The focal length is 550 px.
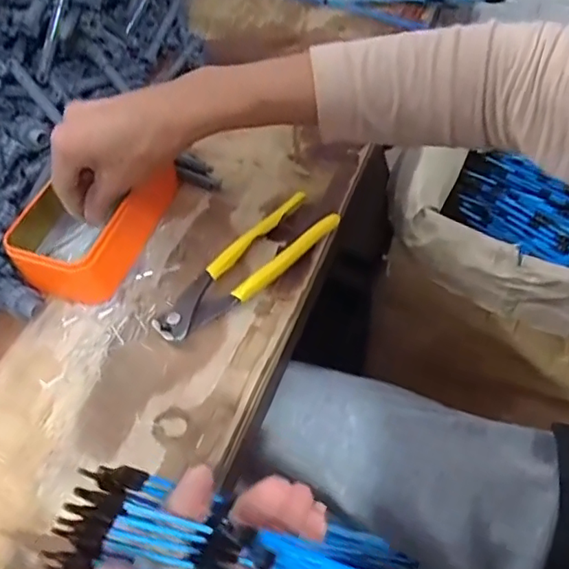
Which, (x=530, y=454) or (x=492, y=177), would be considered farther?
(x=492, y=177)

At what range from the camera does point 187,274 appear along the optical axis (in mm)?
432

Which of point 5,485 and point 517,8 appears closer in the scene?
point 5,485

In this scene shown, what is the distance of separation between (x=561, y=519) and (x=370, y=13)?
51.2 centimetres

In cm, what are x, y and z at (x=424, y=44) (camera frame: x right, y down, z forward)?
(8.7, -15.0, 34.5)

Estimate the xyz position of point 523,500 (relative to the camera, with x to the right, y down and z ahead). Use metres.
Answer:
(0.174, 0.157, 0.401)

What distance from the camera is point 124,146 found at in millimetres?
371

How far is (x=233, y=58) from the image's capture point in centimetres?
58.6

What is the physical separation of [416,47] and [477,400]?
0.45m

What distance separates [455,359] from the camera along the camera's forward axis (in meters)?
0.62

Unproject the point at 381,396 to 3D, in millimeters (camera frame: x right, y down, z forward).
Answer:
(76, 88, 432)

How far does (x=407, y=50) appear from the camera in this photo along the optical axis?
34.7cm

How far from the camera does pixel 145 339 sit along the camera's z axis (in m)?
0.40

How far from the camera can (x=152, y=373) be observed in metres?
0.38

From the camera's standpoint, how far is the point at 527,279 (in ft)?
1.51

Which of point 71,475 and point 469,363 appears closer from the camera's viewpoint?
point 71,475

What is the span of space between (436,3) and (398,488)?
0.48 metres

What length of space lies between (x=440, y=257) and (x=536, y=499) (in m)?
0.21

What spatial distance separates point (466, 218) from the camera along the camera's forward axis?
699mm

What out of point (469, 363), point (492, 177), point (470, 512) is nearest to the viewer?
point (470, 512)

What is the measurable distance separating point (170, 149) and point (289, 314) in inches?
5.62

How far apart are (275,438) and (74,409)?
0.465ft

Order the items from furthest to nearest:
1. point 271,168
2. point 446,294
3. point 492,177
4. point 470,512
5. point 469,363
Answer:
point 492,177 → point 469,363 → point 446,294 → point 271,168 → point 470,512
